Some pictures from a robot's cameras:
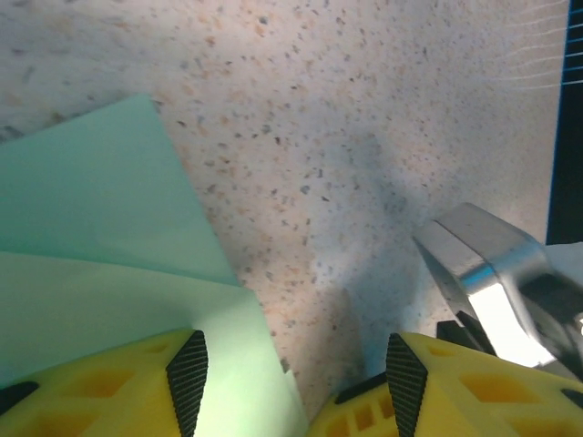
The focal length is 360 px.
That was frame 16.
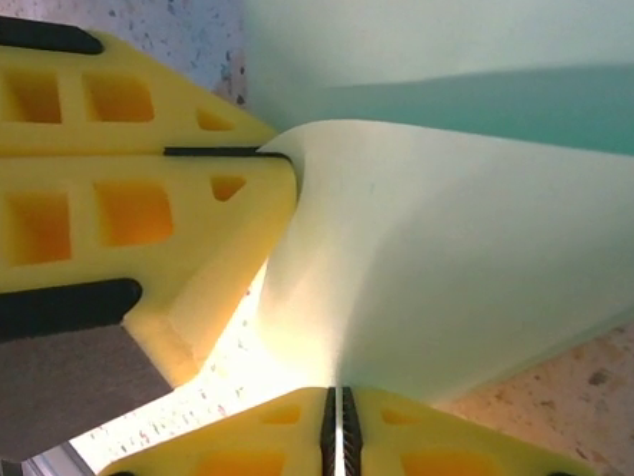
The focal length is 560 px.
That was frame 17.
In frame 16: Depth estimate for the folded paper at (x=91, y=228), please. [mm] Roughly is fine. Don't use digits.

Seventy-eight millimetres

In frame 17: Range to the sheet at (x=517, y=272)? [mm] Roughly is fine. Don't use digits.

Seventy-eight millimetres

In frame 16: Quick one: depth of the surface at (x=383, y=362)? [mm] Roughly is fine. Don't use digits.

One hundred eighty-four millimetres

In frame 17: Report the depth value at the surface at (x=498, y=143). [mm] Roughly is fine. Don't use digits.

Seventy-five millimetres

